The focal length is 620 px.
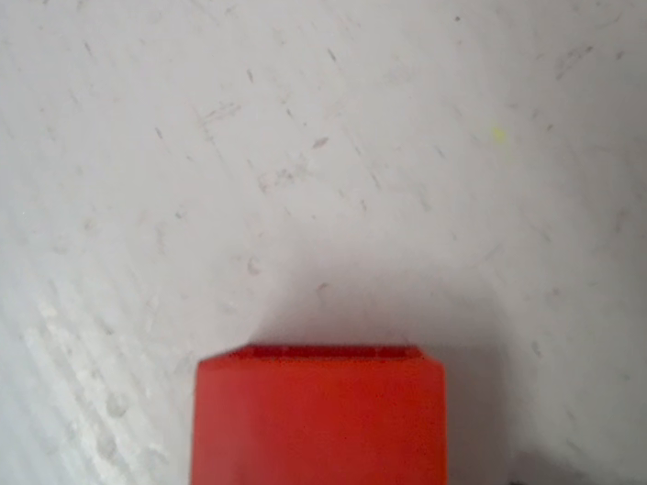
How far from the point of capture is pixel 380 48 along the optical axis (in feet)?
0.375

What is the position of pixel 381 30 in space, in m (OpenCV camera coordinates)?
(0.011, -0.038, 0.114)

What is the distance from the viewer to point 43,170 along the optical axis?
0.380ft

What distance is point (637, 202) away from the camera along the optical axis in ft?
0.360

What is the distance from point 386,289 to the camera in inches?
4.37

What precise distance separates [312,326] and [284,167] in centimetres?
2.7

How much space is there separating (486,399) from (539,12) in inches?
2.67

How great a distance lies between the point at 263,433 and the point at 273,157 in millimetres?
49

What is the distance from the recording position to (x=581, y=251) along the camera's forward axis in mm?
110

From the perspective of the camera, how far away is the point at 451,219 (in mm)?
111

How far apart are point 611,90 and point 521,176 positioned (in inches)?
0.93

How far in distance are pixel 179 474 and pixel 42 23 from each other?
8.2 cm

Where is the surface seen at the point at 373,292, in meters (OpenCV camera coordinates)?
(0.009, 0.008, 0.111)

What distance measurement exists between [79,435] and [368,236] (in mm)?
59

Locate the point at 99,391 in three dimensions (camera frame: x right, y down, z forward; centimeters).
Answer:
(-3.8, 2.3, 11.2)

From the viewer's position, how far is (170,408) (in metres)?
0.112

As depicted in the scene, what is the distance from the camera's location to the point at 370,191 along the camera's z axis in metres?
0.112

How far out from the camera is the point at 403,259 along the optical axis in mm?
111
